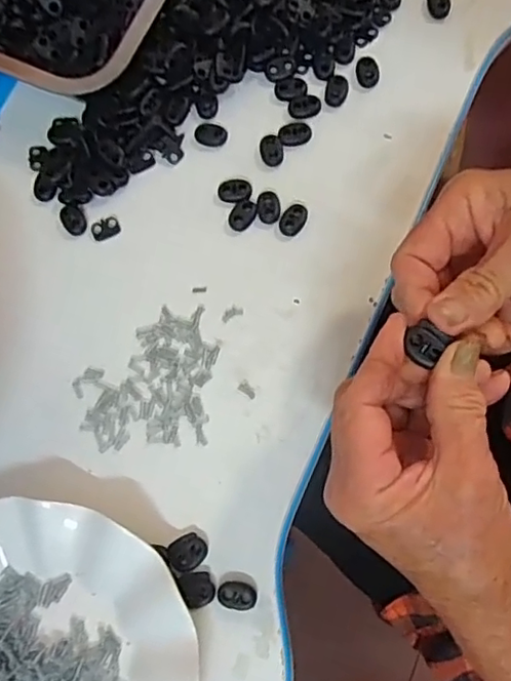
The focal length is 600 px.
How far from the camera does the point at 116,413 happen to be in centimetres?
36.8

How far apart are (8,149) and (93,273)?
11.4cm

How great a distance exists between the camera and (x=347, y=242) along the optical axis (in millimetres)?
387

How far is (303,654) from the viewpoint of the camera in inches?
36.69

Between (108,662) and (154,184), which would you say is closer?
(108,662)

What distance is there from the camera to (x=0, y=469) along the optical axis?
1.188 feet

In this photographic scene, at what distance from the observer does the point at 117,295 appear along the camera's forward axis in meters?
0.390

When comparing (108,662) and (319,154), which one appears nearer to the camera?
(108,662)

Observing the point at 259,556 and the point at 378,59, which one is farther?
the point at 378,59

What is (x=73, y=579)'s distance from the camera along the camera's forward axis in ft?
1.105

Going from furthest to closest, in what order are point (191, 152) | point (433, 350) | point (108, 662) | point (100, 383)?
point (191, 152)
point (100, 383)
point (108, 662)
point (433, 350)

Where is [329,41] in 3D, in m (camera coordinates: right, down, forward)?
(0.050, -0.198, 0.417)

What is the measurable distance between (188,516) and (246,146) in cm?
24.2

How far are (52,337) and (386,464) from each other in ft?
0.780

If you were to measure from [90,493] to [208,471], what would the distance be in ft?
0.236

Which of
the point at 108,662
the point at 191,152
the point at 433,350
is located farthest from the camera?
the point at 191,152

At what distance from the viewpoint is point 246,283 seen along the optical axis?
38.4 cm

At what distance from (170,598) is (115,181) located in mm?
263

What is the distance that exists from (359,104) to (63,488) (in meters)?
0.313

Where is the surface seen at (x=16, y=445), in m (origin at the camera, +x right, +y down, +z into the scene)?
(-0.145, 0.064, 0.367)

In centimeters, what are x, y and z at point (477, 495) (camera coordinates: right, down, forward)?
(9.0, 6.3, 23.8)

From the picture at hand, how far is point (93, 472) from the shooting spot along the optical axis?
0.359 m

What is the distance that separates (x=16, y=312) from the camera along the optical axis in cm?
39.4
